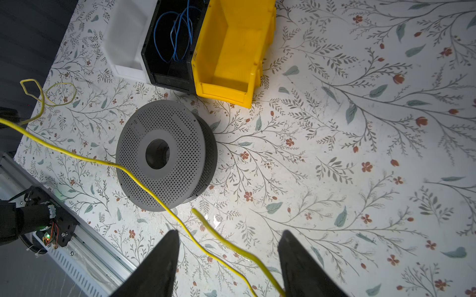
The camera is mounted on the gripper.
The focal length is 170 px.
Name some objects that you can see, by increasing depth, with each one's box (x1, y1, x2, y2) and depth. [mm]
- gray perforated spool: [116, 100, 217, 211]; 312 mm
- blue cable: [153, 0, 201, 64]; 368 mm
- yellow plastic bin: [192, 0, 276, 108]; 370 mm
- black plastic bin: [141, 0, 209, 94]; 404 mm
- white plastic bin: [102, 0, 157, 83]; 412 mm

